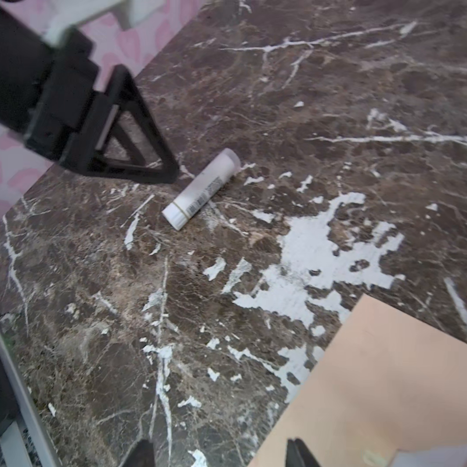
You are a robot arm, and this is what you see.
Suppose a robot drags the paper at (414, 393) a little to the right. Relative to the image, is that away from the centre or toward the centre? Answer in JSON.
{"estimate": "away from the centre"}
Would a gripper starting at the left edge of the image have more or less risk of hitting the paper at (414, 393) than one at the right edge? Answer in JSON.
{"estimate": "less"}
